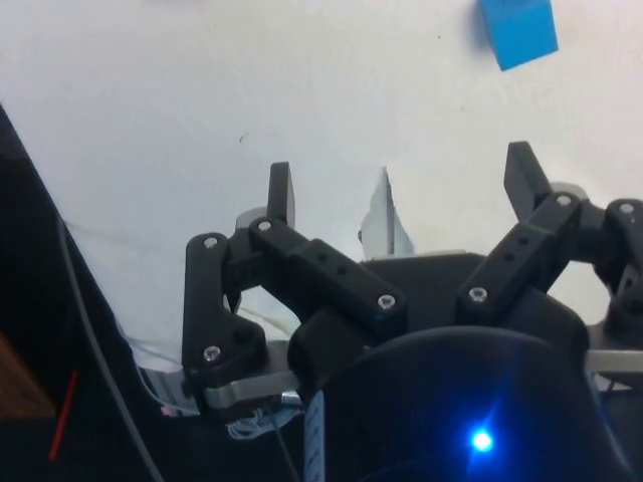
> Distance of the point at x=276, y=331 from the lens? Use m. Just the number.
0.866
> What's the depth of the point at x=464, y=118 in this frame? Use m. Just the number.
0.623
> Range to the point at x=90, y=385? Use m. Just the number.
1.132
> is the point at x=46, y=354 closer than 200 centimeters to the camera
yes
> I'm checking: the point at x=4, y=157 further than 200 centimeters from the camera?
no
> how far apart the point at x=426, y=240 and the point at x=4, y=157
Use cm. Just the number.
77.3
